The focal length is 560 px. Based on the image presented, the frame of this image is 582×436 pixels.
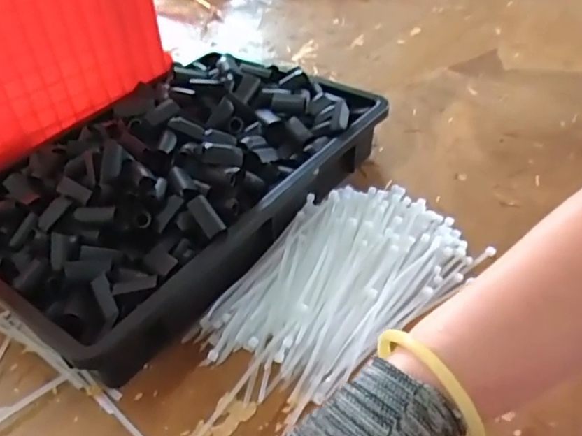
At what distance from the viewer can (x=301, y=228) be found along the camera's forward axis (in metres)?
0.477

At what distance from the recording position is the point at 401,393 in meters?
0.254

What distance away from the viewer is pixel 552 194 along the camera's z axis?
0.528 m

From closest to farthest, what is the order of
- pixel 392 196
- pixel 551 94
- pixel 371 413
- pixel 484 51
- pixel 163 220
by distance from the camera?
pixel 371 413, pixel 163 220, pixel 392 196, pixel 551 94, pixel 484 51

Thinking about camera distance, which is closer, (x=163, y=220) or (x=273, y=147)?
(x=163, y=220)

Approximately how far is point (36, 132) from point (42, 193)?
13.3 cm

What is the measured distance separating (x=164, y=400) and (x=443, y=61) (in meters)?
0.546

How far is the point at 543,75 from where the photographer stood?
0.687 metres

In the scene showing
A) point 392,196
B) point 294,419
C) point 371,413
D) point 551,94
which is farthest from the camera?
point 551,94

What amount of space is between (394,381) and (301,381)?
0.469 feet

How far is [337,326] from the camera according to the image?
414 mm

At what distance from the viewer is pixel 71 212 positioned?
0.418m

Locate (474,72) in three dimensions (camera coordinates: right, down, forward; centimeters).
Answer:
(22.6, -18.0, 70.1)

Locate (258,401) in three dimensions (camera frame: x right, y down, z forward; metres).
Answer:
(-0.022, 0.126, 0.385)

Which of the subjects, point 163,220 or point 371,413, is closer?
point 371,413

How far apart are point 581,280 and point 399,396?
113 millimetres

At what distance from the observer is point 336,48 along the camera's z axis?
2.518ft

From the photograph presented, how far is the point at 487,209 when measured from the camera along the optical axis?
511 millimetres

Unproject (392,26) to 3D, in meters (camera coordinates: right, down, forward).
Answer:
(0.144, -0.274, 0.811)

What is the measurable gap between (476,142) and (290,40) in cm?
33.5

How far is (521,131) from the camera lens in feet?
1.982

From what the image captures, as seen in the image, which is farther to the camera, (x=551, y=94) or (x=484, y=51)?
(x=484, y=51)

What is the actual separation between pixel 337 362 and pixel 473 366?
142mm
